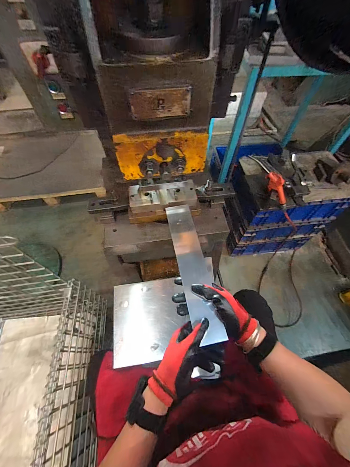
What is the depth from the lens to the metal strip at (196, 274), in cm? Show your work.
Edges: (178, 205), (212, 344)
Physical size parallel to the image plane ≈ 32.4 cm
Size in pixels = √((212 - 178)² + (344 - 205)²) = 143 px
Focal length ≈ 200 px
Depth = focal length · physical size / size in pixels = 200 · 32.4 / 143 = 45.3 cm
